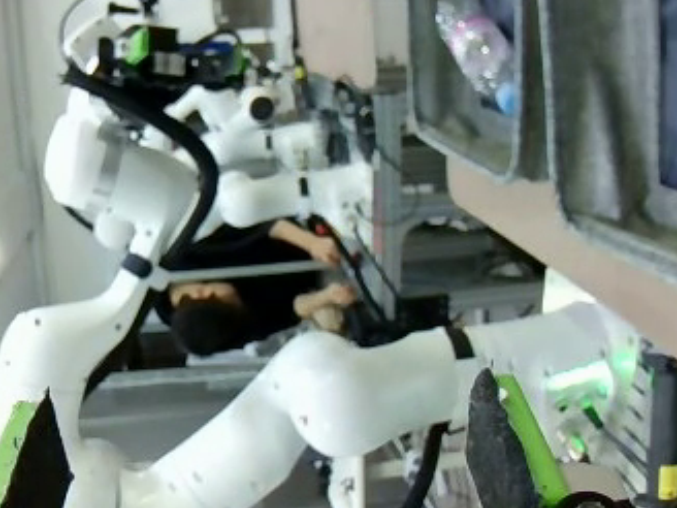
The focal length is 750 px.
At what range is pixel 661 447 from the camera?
0.729m

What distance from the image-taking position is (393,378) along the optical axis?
2.723 ft

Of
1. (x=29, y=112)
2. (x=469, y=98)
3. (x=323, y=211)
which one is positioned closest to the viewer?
(x=469, y=98)

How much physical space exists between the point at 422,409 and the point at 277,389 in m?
0.165

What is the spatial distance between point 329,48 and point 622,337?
155.5 centimetres

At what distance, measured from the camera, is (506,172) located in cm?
63.2

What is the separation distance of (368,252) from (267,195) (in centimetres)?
30.7

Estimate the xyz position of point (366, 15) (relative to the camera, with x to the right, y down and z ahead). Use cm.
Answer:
(7.9, -58.4, 179.9)

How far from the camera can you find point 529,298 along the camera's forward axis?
211.8cm

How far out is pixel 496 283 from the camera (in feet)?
7.055

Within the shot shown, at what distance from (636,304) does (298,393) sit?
374 millimetres

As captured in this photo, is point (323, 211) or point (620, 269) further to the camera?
point (323, 211)

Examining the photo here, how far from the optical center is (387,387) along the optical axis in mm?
820

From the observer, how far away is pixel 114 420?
4839 mm

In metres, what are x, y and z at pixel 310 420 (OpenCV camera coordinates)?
(-0.027, 0.177, 0.792)

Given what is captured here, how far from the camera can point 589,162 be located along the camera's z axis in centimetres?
53.7

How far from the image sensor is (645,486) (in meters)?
0.789

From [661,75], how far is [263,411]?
1.761 feet

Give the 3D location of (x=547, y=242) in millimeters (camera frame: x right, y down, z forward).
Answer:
(211, -9, 740)

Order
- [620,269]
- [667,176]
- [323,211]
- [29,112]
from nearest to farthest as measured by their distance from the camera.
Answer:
1. [667,176]
2. [620,269]
3. [323,211]
4. [29,112]

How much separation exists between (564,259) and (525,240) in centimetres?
8.2

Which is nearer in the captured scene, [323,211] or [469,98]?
[469,98]
